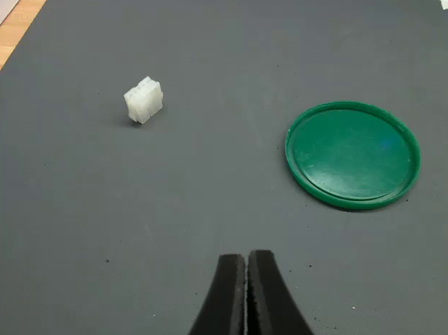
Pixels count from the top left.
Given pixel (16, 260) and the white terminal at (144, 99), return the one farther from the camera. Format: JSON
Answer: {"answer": "white terminal at (144, 99)"}
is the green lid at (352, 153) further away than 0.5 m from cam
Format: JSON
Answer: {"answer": false}
